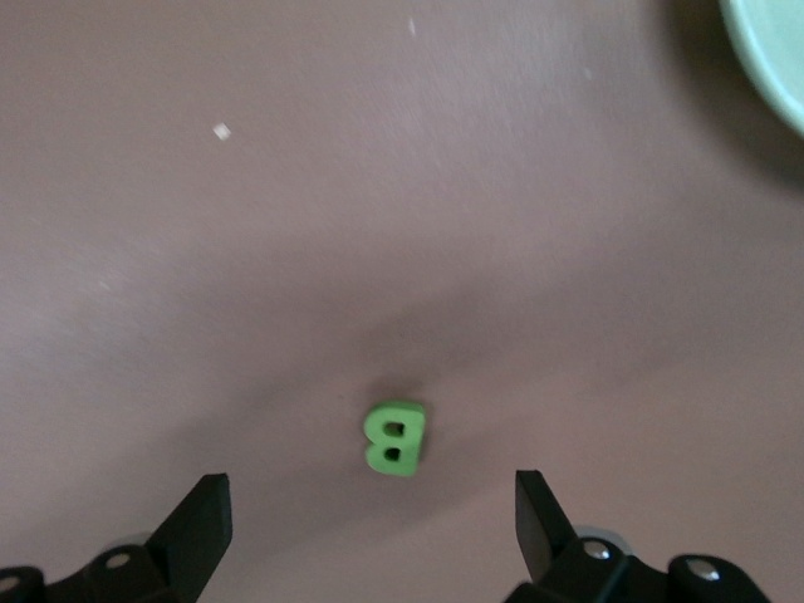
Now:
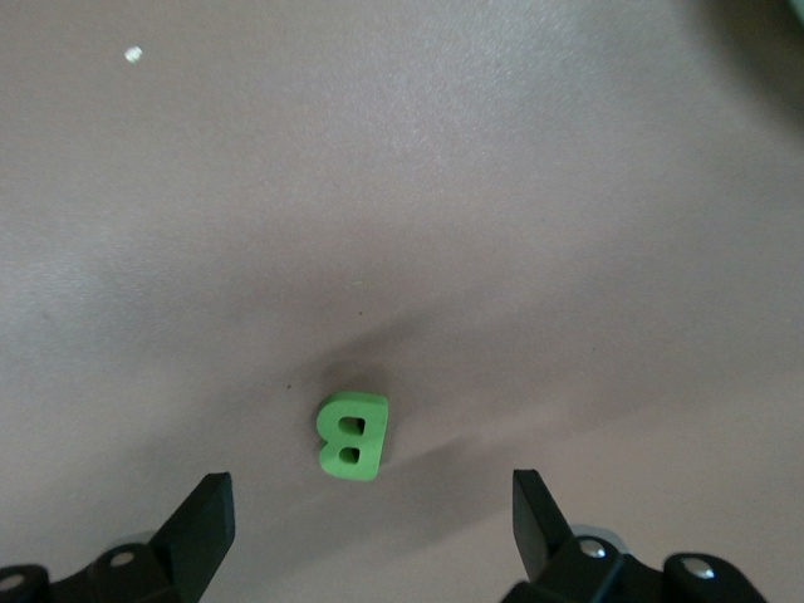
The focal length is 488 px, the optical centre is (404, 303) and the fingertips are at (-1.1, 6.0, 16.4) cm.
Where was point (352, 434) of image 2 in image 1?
[393, 436]
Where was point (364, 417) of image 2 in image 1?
[404, 422]
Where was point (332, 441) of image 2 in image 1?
[376, 441]
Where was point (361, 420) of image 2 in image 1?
[401, 424]
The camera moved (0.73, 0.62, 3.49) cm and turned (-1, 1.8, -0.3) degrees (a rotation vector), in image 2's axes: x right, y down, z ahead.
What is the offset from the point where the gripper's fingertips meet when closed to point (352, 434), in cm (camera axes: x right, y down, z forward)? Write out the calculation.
Match in image 1: (393, 436)
Lens distortion: small
Corrected for the turn = (393, 436) rotated by (1, -1.8, 0.3) degrees = (377, 427)
Shift in x = 377 - 352 = 25 px
Pixels from centre = 377 - 404 = -27 px
Depth = (focal length · move right - pixels from centre · move ahead) / shift = (488 · 0.73 - (-27) · 3.49) / 25 = (356.24 - (-94.23)) / 25 = 450.47 / 25 = 18.0 cm
Right of the camera = (x - centre x) · depth / focal length = (352 - 404) · 18.0 / 488 = -1.9 cm
Down from the camera = (y - centre y) · depth / focal length = (434 - 303) · 18.0 / 488 = 4.8 cm
From the fingertips = (right, down, depth) - fingertips = (-1.9, 4.8, 18.0) - (-1.1, 6.0, 16.4) = (-0.8, -1.2, 1.6) cm
Is that point where the fingertips would close? no
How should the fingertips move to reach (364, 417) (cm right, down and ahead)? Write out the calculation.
Match in image 1: (404, 422)
Lens distortion: small
Corrected for the turn = (404, 422) rotated by (1, -1.8, 0.3) degrees = (388, 413)
Shift in x = 388 - 364 = 24 px
Pixels from centre = 388 - 404 = -16 px
Depth = (focal length · move right - pixels from centre · move ahead) / shift = (488 · 0.73 - (-16) · 3.49) / 24 = (356.24 - (-55.84)) / 24 = 412.08 / 24 = 17.2 cm
Right of the camera = (x - centre x) · depth / focal length = (364 - 404) · 17.2 / 488 = -1.4 cm
Down from the camera = (y - centre y) · depth / focal length = (417 - 303) · 17.2 / 488 = 4.0 cm
From the fingertips = (right, down, depth) - fingertips = (-1.4, 4.0, 17.2) - (-1.1, 6.0, 16.4) = (-0.3, -2.0, 0.8) cm
Is that point where the fingertips would close? no
